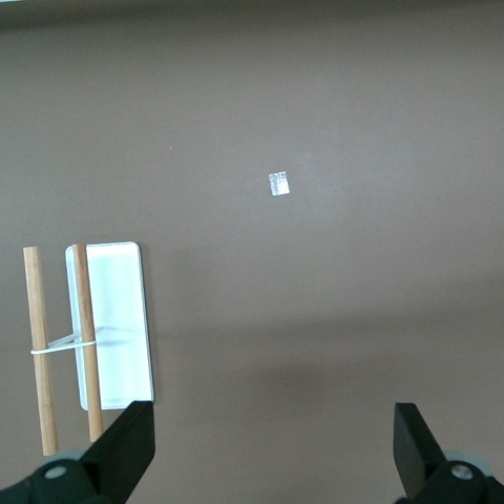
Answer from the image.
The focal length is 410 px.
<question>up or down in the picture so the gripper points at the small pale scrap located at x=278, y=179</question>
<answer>up</answer>
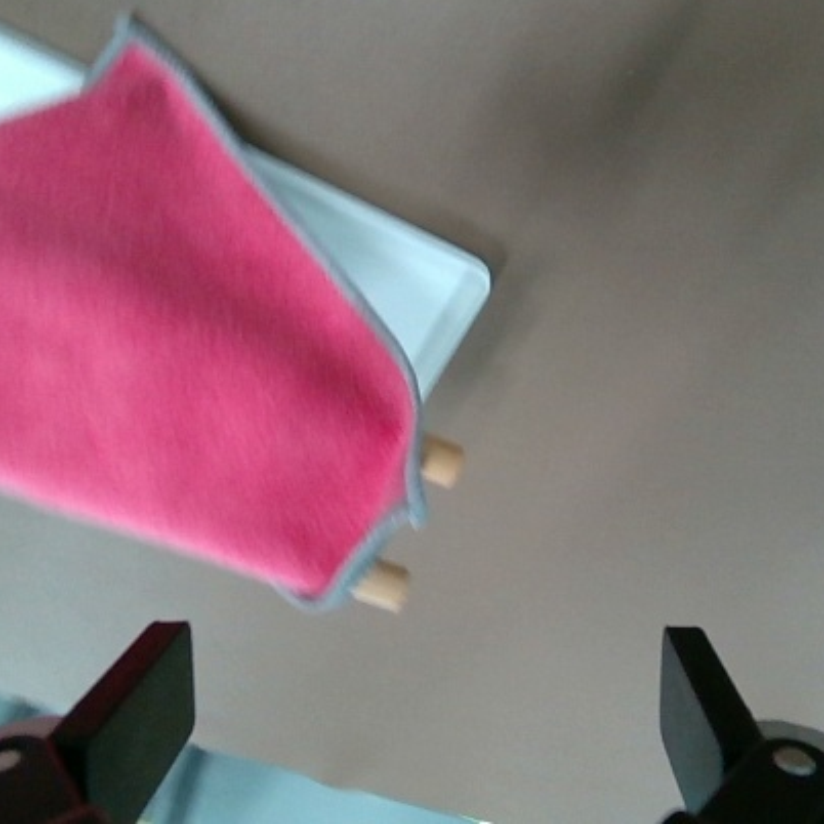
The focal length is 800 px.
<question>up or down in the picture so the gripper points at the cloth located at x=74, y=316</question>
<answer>up</answer>
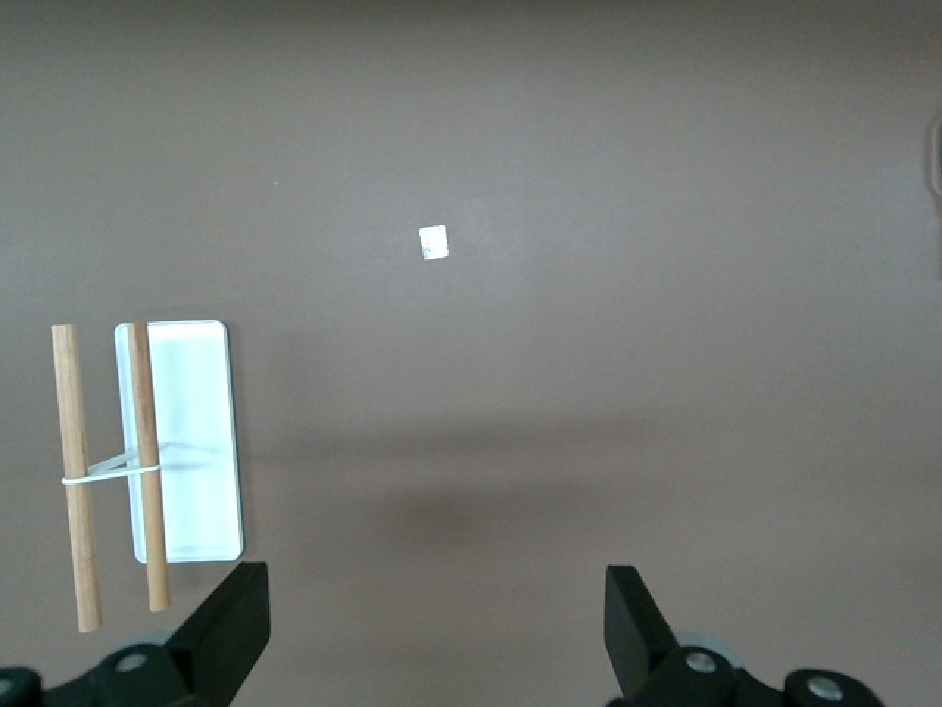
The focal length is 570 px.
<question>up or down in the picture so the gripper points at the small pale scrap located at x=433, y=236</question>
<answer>up</answer>
